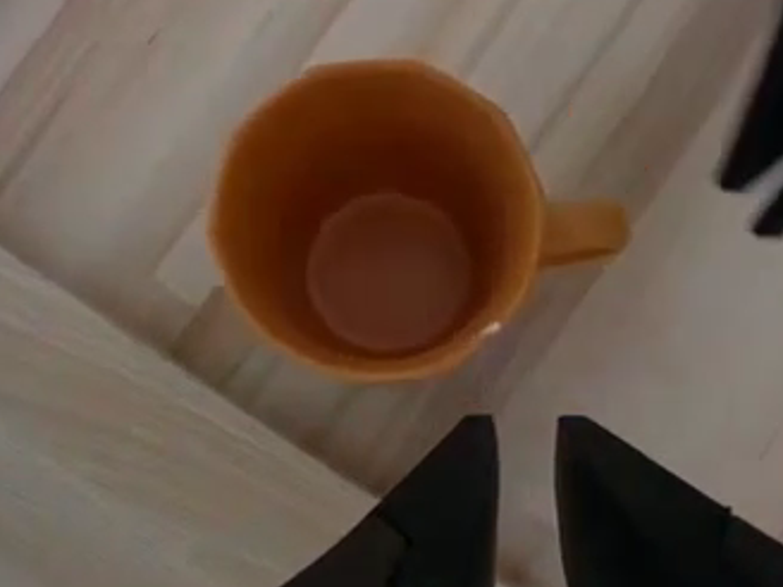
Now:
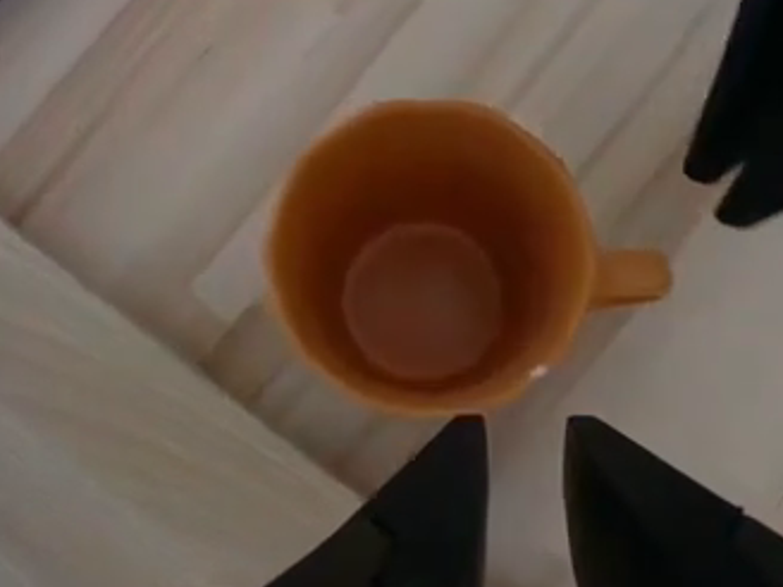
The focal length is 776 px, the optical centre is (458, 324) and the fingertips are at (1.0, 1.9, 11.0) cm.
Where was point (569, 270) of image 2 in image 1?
[521, 227]
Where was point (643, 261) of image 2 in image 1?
[596, 214]
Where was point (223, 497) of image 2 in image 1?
[194, 479]
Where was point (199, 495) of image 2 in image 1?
[170, 478]
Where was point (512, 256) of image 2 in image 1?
[476, 225]
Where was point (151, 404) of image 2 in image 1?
[116, 390]
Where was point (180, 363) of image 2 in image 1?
[149, 351]
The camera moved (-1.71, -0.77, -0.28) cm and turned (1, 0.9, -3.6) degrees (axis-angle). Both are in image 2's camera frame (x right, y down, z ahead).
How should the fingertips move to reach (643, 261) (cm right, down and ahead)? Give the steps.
Match in image 1: (596, 214)
Lens distortion: small
With the camera's turn undone = (596, 214) rotated by (-1, -0.9, 3.6) degrees = (589, 237)
Disparity in x = 589 - 643 = -54 px
Pixels from centre = 589 - 458 = 131 px
Depth = (focal length · move right - pixels from centre · move ahead) / disparity = (776 · (-1.71) - 131 · (-0.28)) / (-54) = (-1326.96 - (-36.68)) / (-54) = -1290.28 / (-54) = 23.9 cm
Right of the camera = (x - centre x) · depth / focal length = (643 - 458) · 23.9 / 776 = 5.7 cm
Down from the camera = (y - centre y) · depth / focal length = (261 - 324) · 23.9 / 776 = -1.9 cm
Offset = (right, down, depth) - fingertips = (5.7, -1.9, 23.9) - (1.0, 1.9, 11.0) = (4.7, -3.8, 12.9) cm
Is that point where the fingertips would close? no
